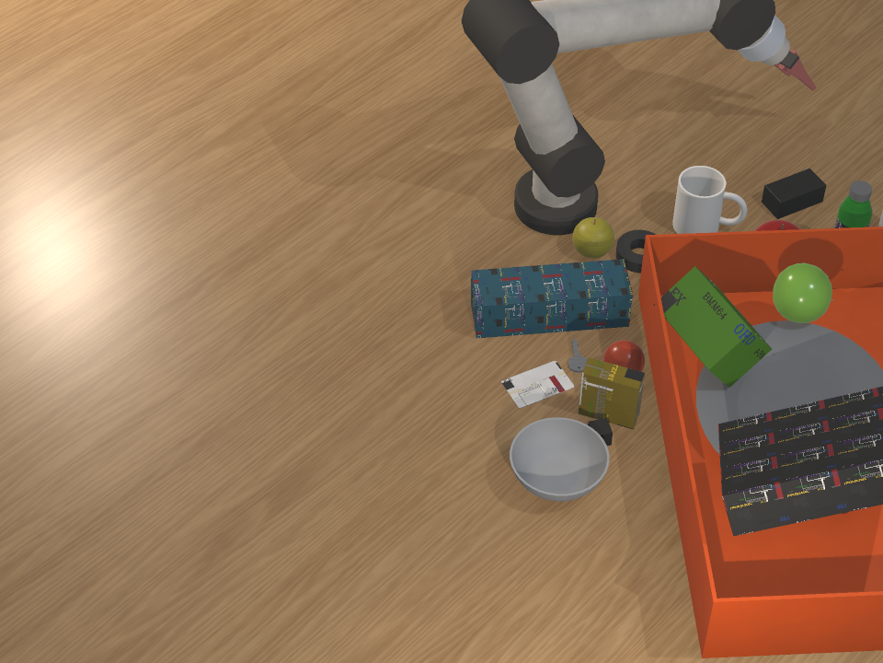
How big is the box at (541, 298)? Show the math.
Physical span ≈ 22.3 cm
Edge pixels: (471, 304), (632, 292)
Apparent span = sqrt((632 - 471)^2 + (304 - 292)^2) = 161 px
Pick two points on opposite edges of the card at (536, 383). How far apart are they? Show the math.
Physical span ≈ 8.4 cm
Edge pixels: (510, 394), (565, 373)
Apparent span = sqrt((565 - 510)^2 + (394 - 373)^2) = 59 px
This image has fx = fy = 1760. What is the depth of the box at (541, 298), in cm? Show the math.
Depth = focal length * physical span / apparent span = 1760 * 22.3 / 161 = 243.8 cm
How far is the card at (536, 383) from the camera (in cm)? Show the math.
Depth = focal length * physical span / apparent span = 1760 * 8.4 / 59 = 250.6 cm
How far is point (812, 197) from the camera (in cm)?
262.4
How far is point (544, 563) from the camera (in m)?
2.204
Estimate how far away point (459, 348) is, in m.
2.446
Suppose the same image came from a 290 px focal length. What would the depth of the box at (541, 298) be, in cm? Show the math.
Depth = focal length * physical span / apparent span = 290 * 22.3 / 161 = 40.2 cm
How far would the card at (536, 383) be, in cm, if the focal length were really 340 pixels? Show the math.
Depth = focal length * physical span / apparent span = 340 * 8.4 / 59 = 48.4 cm
